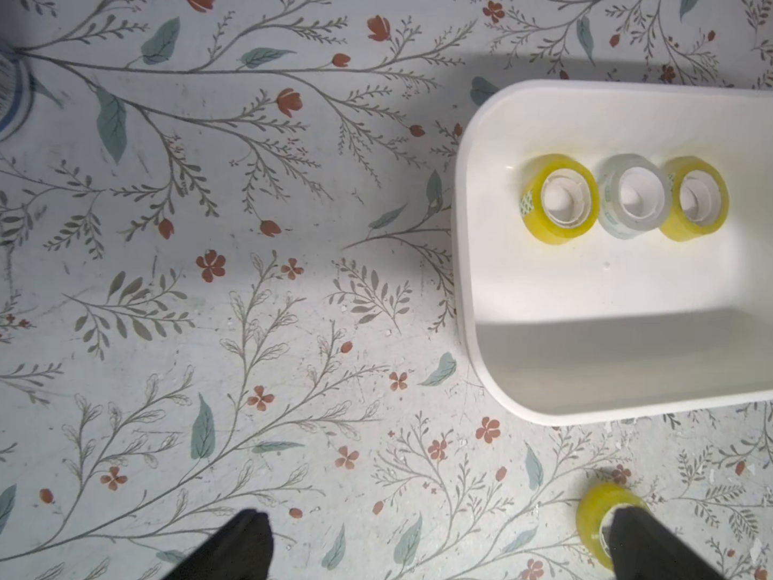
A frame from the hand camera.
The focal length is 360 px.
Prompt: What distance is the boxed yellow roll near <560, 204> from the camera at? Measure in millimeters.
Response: 251 millimeters.

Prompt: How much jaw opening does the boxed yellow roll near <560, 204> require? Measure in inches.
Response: 1.9 inches.

